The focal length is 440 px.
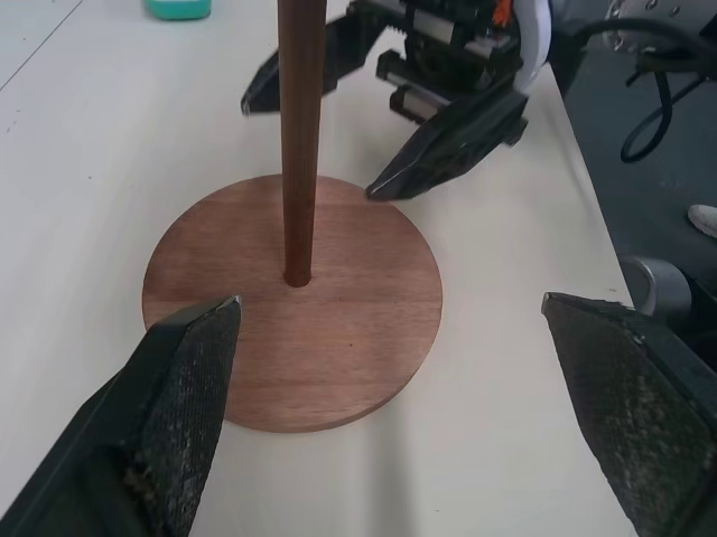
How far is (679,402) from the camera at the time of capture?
0.200ft

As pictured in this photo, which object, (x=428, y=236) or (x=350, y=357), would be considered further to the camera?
(x=428, y=236)

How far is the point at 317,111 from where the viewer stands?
13.2cm

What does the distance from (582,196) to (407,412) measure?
0.632ft

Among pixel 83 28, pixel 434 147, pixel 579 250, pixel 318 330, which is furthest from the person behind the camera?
pixel 83 28

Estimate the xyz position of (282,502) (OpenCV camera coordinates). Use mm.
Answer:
(-30, 91, 171)

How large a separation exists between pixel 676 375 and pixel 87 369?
0.721ft

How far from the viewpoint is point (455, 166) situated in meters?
0.167

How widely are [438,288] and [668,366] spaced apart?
16.1 cm

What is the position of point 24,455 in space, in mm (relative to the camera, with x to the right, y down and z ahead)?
(-135, 75, 175)

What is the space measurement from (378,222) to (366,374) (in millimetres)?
87

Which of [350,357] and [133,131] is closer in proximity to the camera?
[350,357]

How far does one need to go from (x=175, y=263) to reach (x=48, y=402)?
0.081 metres

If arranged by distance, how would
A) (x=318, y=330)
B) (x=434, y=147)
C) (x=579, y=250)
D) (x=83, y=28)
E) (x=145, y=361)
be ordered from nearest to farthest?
(x=145, y=361) → (x=434, y=147) → (x=318, y=330) → (x=579, y=250) → (x=83, y=28)

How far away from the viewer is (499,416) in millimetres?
199

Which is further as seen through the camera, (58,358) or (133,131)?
(133,131)

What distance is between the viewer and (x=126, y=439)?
5.6 cm

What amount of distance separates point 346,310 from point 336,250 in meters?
0.035

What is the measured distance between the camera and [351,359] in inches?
7.82

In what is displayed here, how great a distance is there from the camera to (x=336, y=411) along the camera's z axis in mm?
186

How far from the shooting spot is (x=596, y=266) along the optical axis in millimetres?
256

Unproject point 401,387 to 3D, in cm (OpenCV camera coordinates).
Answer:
(1.9, 5.2, 19.6)

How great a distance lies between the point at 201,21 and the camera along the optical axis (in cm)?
39.9
